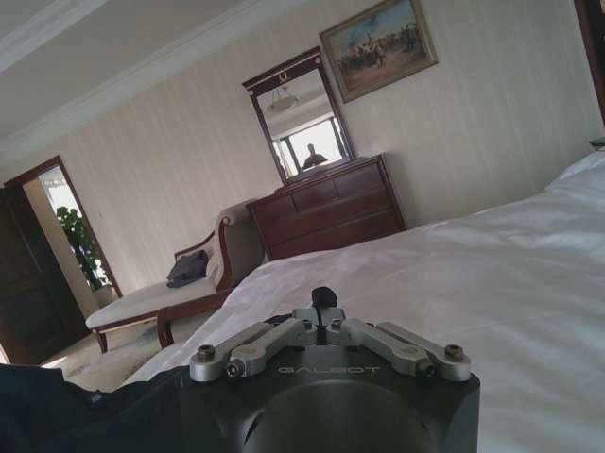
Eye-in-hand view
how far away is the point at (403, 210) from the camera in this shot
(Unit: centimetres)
322.4 centimetres, roughly.

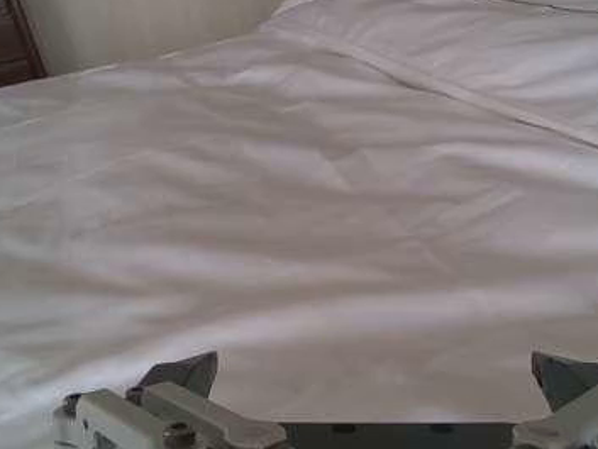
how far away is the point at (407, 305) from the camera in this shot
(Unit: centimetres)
42.7 centimetres, roughly.

